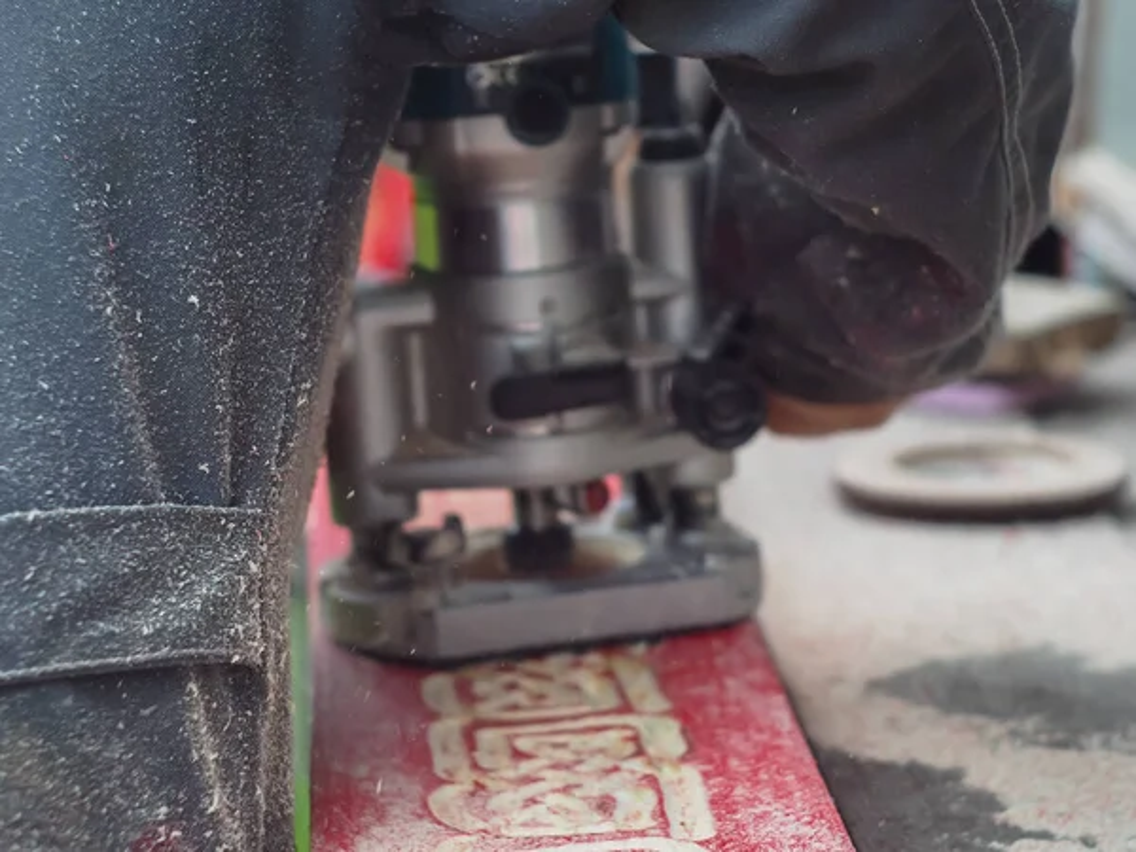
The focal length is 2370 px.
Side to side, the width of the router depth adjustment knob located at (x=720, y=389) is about 35 mm.
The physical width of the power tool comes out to 158 mm.
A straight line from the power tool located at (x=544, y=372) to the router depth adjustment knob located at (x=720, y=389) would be 69 mm long.
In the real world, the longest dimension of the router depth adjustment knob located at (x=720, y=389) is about 51 mm.
